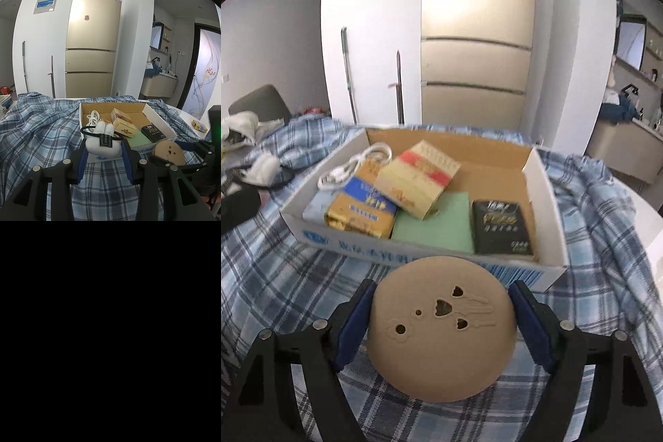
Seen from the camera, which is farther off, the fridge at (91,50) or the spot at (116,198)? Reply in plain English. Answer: Between the fridge at (91,50) and the spot at (116,198), the greater distance from the camera belongs to the fridge at (91,50).
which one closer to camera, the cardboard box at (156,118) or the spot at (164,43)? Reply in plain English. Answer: Depth-wise, of the cardboard box at (156,118) and the spot at (164,43), the nearer is the cardboard box at (156,118).
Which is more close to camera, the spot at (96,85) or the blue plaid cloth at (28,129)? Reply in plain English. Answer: The nearer to the camera, of the spot at (96,85) and the blue plaid cloth at (28,129), is the blue plaid cloth at (28,129).
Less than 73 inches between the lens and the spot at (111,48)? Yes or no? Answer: yes
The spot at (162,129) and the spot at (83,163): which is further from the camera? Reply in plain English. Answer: Between the spot at (162,129) and the spot at (83,163), the greater distance from the camera belongs to the spot at (162,129).
